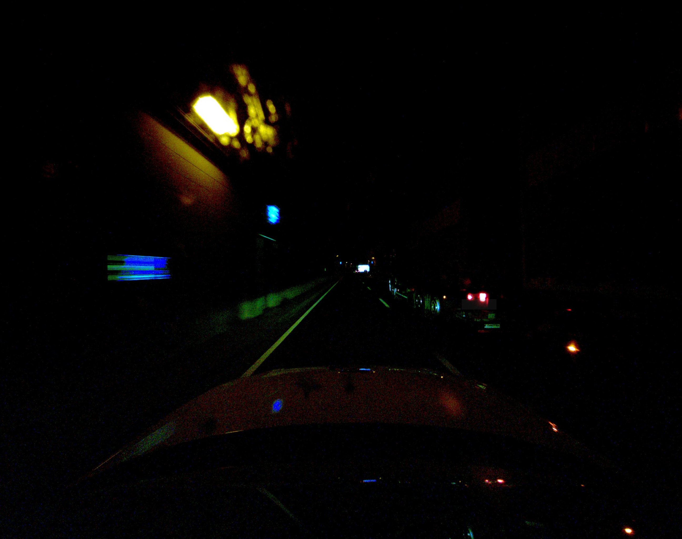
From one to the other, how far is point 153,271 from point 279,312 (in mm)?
4891

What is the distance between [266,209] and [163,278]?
206 inches

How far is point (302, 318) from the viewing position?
807 cm

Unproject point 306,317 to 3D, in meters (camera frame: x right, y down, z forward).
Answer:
(-1.27, 1.57, 8.22)

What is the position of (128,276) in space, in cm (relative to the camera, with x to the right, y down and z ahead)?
(-267, 10, 314)

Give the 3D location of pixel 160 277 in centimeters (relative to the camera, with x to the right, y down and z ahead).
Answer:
(-270, 14, 372)

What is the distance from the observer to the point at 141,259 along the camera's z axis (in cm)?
335

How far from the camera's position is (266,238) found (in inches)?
335

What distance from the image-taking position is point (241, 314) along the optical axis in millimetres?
6406

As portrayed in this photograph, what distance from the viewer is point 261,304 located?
25.7 feet

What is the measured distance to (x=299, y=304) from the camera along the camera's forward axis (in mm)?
10060

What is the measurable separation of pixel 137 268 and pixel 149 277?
23 cm

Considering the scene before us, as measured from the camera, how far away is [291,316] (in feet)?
27.0

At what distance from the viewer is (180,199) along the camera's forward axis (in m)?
4.15

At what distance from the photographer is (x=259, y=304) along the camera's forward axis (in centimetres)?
778
